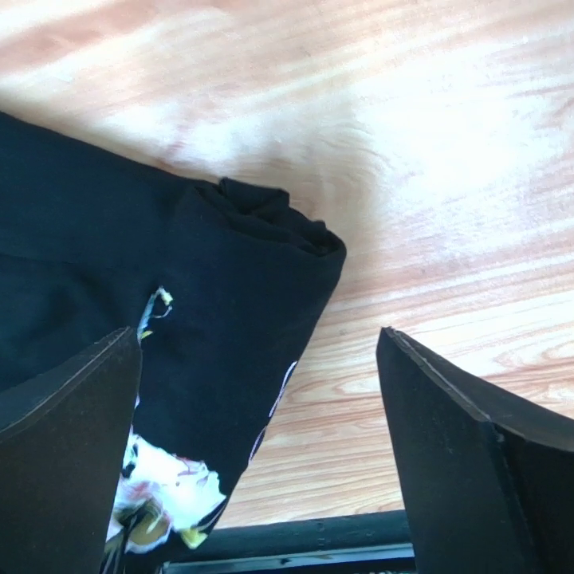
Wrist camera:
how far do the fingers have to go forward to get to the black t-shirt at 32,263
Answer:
89 millimetres
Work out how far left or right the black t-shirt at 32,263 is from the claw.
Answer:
left by 113 millimetres
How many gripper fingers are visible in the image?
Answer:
Two gripper fingers.
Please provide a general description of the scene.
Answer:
A folded piece of black fabric with a colourful printed design lies on a light wood-grain surface. Two dark gripper fingers extend into view from the lower left and lower right. A dark edge or bar is visible along the bottom of the view, and bright light reflects off the surface.
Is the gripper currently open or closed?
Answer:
The gripper is open.
